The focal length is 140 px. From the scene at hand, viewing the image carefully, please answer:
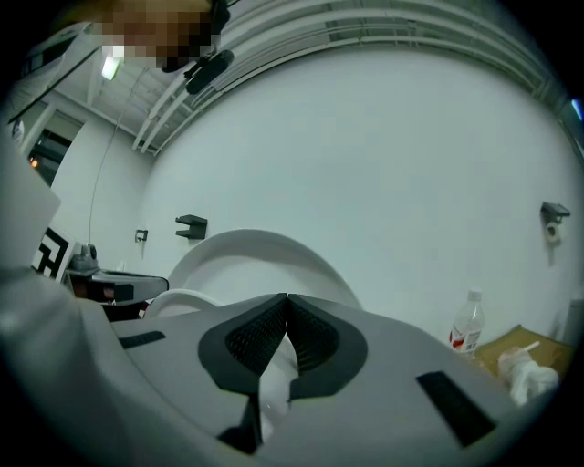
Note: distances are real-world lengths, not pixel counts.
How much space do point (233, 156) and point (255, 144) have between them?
0.15 m

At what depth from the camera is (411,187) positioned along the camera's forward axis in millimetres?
313

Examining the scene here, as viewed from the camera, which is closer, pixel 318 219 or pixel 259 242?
pixel 259 242

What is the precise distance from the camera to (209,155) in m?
0.78

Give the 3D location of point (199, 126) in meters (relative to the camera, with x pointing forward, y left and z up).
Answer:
(1.082, 0.933, 1.077)

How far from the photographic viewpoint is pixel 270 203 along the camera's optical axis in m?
0.49

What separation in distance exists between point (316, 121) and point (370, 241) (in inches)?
20.94

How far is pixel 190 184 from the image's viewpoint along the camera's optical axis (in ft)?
2.61

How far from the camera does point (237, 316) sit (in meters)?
0.07

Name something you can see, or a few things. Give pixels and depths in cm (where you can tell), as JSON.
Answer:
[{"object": "lid", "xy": [246, 264], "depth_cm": 19.7}, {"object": "water bottle", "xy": [467, 326]}]

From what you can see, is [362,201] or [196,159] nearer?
[362,201]

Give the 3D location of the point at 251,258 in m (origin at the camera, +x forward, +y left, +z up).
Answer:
(0.197, 0.056, -0.043)

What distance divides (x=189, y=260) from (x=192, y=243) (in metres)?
0.54

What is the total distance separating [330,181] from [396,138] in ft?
0.98

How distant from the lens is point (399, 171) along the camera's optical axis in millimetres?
336

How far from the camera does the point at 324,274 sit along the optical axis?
147 mm

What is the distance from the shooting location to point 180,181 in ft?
2.93
